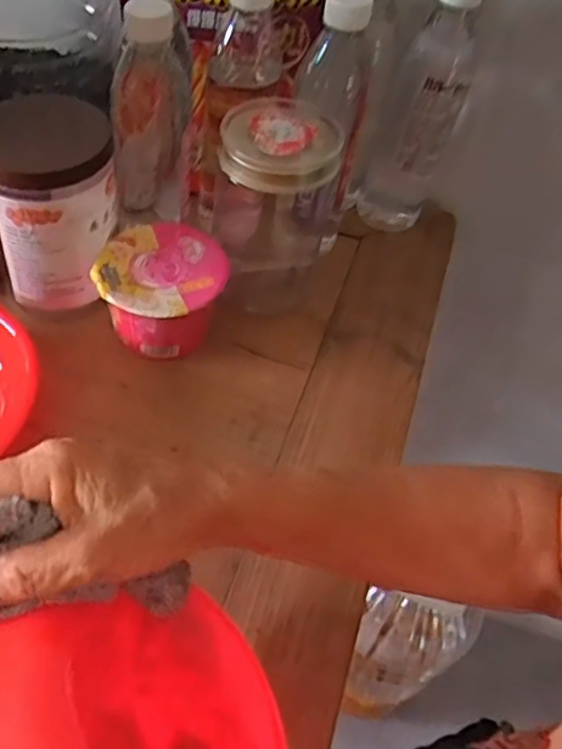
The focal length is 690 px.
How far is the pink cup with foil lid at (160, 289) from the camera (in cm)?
53.9
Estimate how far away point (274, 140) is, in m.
0.482
